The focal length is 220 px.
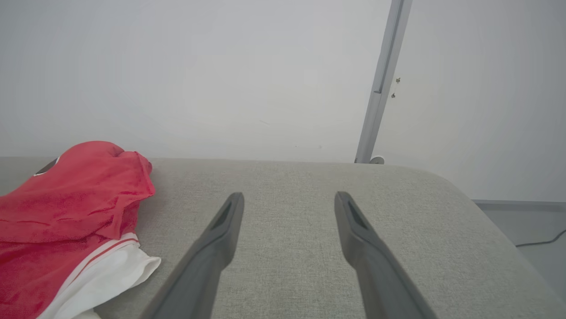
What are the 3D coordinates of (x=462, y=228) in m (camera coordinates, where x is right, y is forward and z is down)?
(0.249, 0.302, 0.096)

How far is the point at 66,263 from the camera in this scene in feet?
0.645

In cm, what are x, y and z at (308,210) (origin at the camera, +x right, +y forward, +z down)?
(3.5, 30.9, 7.1)

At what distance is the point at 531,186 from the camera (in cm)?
73.7

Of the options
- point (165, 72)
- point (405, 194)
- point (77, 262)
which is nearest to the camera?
point (77, 262)

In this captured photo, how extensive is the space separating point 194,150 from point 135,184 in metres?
0.326

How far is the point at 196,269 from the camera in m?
0.070

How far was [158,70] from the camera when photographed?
1.591 feet

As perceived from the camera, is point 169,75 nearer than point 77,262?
No

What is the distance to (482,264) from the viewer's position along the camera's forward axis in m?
0.252

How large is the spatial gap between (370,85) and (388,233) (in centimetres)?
36.6

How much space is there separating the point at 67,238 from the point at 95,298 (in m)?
0.077

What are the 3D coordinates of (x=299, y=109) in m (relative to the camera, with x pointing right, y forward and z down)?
(0.041, 0.545, -0.122)

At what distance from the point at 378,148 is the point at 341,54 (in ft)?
1.001

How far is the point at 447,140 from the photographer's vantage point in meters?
0.649

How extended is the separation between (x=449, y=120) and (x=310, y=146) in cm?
40.6

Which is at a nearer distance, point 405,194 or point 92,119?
point 405,194

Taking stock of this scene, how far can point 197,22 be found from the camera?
17.41 inches

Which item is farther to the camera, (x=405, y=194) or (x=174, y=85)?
(x=174, y=85)

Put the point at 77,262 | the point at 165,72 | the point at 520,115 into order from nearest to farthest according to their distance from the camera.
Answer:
the point at 77,262 < the point at 165,72 < the point at 520,115

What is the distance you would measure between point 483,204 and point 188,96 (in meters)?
1.022

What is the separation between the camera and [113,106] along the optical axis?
1.712ft

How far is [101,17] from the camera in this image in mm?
426
